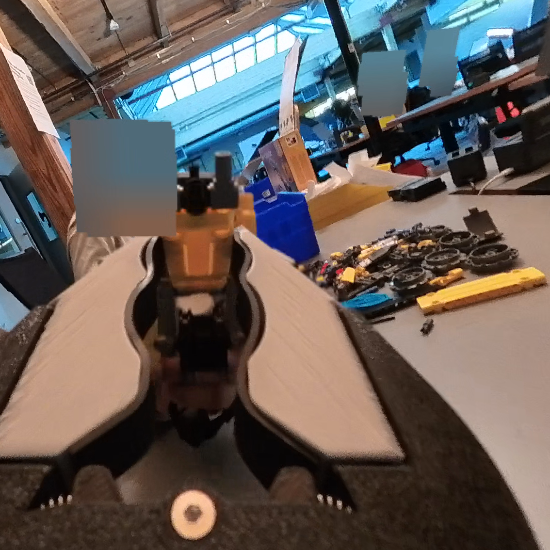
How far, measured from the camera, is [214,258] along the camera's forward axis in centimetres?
12.6

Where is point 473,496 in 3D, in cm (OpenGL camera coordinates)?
(2.8, -3.3, -6.6)

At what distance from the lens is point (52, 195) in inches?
68.81

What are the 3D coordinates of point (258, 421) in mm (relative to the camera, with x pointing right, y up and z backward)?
(-4, -26, -72)

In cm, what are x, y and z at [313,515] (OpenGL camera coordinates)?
(0.4, -3.2, -5.4)

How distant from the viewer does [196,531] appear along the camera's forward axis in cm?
5.1

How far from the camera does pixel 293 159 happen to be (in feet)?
3.54

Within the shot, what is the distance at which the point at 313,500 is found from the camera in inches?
2.39

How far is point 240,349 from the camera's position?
0.716 ft

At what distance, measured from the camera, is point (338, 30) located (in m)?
1.57

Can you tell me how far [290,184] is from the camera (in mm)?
1151

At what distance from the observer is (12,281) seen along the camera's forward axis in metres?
1.04
